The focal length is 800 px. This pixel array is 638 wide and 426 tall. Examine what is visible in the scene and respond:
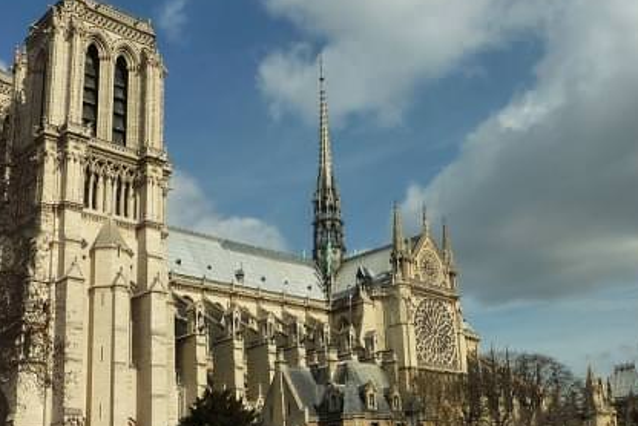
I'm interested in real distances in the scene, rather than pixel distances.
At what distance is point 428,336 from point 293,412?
72.3ft

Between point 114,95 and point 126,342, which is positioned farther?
point 114,95

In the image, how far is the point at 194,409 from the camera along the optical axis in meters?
42.4

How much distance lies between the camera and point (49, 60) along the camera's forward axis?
5729cm

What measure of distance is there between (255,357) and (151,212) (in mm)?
13459

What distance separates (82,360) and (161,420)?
6187mm

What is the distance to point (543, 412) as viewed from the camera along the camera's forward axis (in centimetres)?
5691

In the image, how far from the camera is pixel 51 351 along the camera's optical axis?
89.8 ft

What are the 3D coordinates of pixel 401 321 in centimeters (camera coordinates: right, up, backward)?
(705, -929, -6817)

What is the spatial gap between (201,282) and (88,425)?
20415 mm

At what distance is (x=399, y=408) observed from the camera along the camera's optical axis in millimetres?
54073

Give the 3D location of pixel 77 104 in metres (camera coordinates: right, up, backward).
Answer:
(-16.62, 7.40, -56.10)

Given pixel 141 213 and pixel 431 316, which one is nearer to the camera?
pixel 141 213

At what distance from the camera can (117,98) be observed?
203 feet

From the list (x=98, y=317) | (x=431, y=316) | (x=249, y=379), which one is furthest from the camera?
(x=431, y=316)

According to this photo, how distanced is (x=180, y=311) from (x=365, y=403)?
18.4 m

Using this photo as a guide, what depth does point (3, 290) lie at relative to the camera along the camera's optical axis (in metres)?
25.4

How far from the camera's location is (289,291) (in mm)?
76859

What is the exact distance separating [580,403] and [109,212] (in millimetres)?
40930

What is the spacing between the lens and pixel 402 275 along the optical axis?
2790 inches

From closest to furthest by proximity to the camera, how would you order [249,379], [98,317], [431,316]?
[98,317]
[249,379]
[431,316]

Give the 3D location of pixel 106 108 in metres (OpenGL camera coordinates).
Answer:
(-15.52, 7.64, -59.53)
